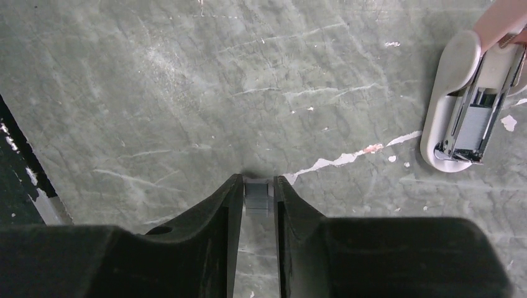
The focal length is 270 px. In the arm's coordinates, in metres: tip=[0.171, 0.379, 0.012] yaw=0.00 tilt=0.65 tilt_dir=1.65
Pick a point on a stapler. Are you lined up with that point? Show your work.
Stapler: at (481, 74)
Going straight down, the gripper lands at: (258, 179)
Error right in the picture ≈ 0.098 m
Error up in the picture ≈ 0.057 m
Picture right, in the arm's axes = (cos(yaw), sin(yaw)) = (cos(0.00), sin(0.00)) = (1.000, 0.000)
Picture up, in the arm's axes = (-sin(yaw), cos(yaw)) = (0.000, 1.000)
Move = error right × picture right + error up × picture up = 0.098 × (1.000, 0.000) + 0.057 × (0.000, 1.000) = (0.098, 0.057) m
New position = tip + move = (0.171, 0.379) + (0.098, 0.057) = (0.269, 0.436) m
Length of the move = √(0.098² + 0.057²) = 0.113 m
Lined up (within 0.02 m)? 0.113 ≥ 0.02, so no
